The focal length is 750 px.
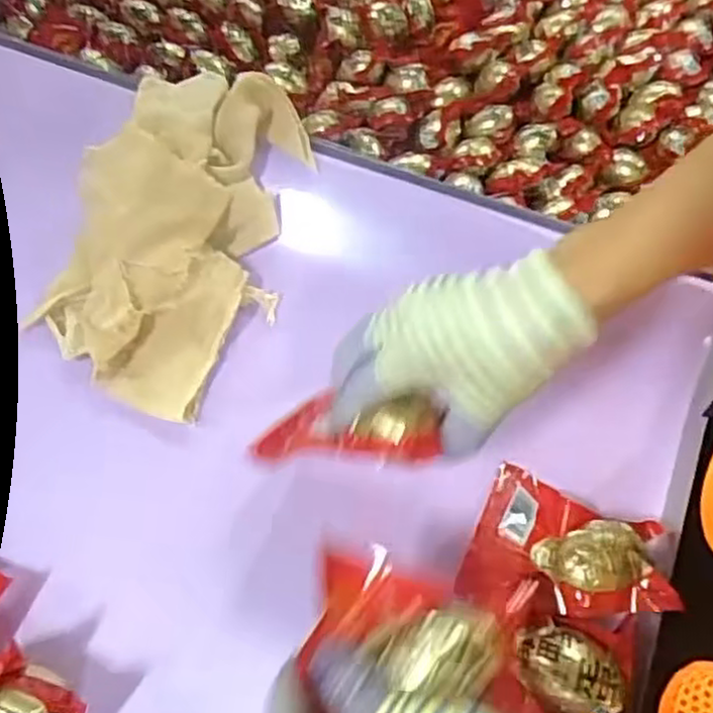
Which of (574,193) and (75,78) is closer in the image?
(75,78)

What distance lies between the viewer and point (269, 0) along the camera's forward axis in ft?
2.903

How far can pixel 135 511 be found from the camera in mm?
482

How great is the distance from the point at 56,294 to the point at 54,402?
0.075 metres

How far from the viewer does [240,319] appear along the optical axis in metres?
0.528

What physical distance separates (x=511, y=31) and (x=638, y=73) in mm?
151

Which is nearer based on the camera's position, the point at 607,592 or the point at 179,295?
the point at 607,592

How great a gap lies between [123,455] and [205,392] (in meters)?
0.068

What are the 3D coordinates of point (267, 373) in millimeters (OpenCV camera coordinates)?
(-61, 11, 513)

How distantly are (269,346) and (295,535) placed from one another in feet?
0.427

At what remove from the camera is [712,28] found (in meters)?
0.874

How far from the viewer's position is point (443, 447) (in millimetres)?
395

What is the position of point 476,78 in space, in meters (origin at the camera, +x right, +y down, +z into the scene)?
(0.140, -0.325, 0.875)

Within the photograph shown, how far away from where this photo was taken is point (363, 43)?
2.845ft

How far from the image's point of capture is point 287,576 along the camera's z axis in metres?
0.471

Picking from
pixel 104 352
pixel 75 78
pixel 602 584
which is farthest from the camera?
pixel 75 78

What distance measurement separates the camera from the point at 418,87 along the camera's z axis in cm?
86.4

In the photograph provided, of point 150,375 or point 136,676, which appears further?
point 150,375

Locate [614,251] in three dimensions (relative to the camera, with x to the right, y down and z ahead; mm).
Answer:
(119, -48, 346)

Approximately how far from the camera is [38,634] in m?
0.444

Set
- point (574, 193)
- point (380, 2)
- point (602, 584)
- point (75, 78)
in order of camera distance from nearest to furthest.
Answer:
point (602, 584), point (75, 78), point (574, 193), point (380, 2)

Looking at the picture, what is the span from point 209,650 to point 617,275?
0.316 meters

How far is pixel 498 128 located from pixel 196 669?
0.639 m
